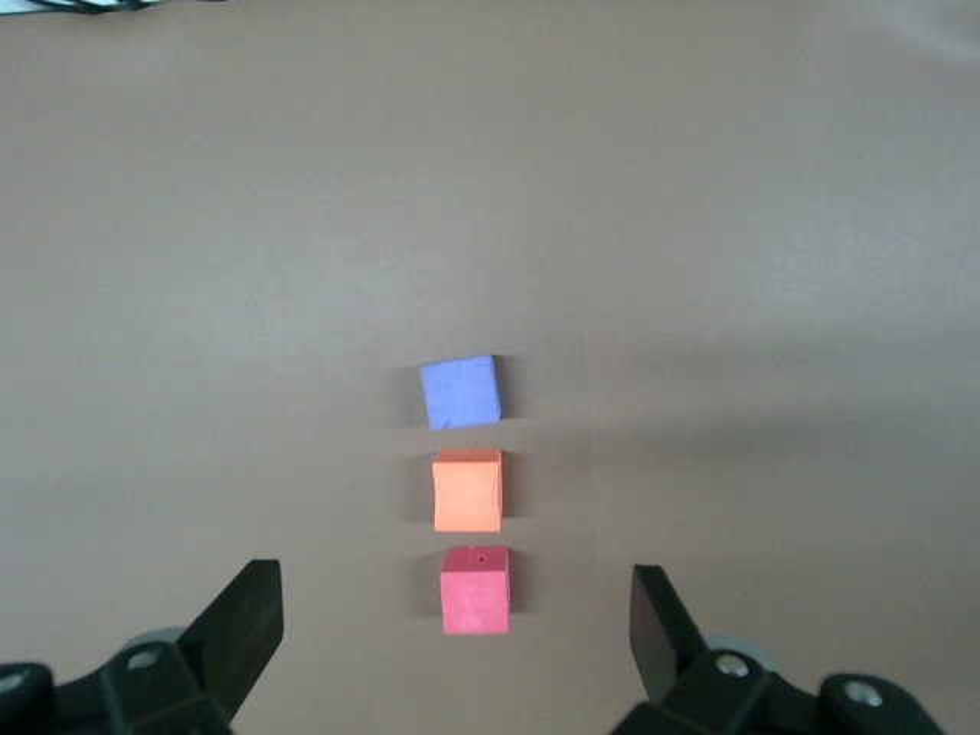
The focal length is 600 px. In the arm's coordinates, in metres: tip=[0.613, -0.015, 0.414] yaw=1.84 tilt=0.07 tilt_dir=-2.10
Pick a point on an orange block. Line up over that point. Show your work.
Orange block: at (467, 475)
Going straight down, the gripper lands at: (506, 420)
Offset right in the image ≈ -0.034 m
Offset up in the image ≈ -0.043 m
Image right, in the arm's axes = (cos(yaw), sin(yaw)) = (cos(1.84), sin(1.84)) = (-0.266, 0.964)
Image up, in the arm's axes = (-sin(yaw), cos(yaw)) = (-0.964, -0.266)
Move = offset right · image right + offset up · image up = -0.034 · (-0.266, 0.964) + (-0.043) · (-0.964, -0.266) = (0.050, -0.021) m
New position = tip + move = (0.613, -0.015) + (0.050, -0.021) = (0.663, -0.036) m
Length of the move = √(0.050² + (-0.021)²) = 0.054 m
Lined up before the move (within 0.02 m)? 0.054 ≥ 0.02, so no
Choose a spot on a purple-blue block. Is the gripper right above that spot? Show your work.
Purple-blue block: at (461, 386)
Going straight down, the gripper lands at: (506, 420)
Offset right in the image ≈ -0.037 m
Offset up in the image ≈ 0.038 m
Image right, in the arm's axes = (cos(yaw), sin(yaw)) = (cos(1.84), sin(1.84)) = (-0.266, 0.964)
Image up, in the arm's axes = (-sin(yaw), cos(yaw)) = (-0.964, -0.266)
Move = offset right · image right + offset up · image up = -0.037 · (-0.266, 0.964) + 0.038 · (-0.964, -0.266) = (-0.027, -0.046) m
New position = tip + move = (0.613, -0.015) + (-0.027, -0.046) = (0.586, -0.061) m
Length of the move = √((-0.027)² + (-0.046)²) = 0.053 m
Lined up (within 0.02 m)? 0.053 ≥ 0.02, so no
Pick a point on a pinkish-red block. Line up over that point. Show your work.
Pinkish-red block: at (475, 578)
Going straight down, the gripper lands at: (506, 420)
Offset right in the image ≈ -0.029 m
Offset up in the image ≈ -0.138 m
Image right, in the arm's axes = (cos(yaw), sin(yaw)) = (cos(1.84), sin(1.84)) = (-0.266, 0.964)
Image up, in the arm's axes = (-sin(yaw), cos(yaw)) = (-0.964, -0.266)
Move = offset right · image right + offset up · image up = -0.029 · (-0.266, 0.964) + (-0.138) · (-0.964, -0.266) = (0.141, 0.009) m
New position = tip + move = (0.613, -0.015) + (0.141, 0.009) = (0.754, -0.006) m
Length of the move = √(0.141² + 0.009²) = 0.141 m
Lined up before the move (within 0.02 m)? 0.141 ≥ 0.02, so no
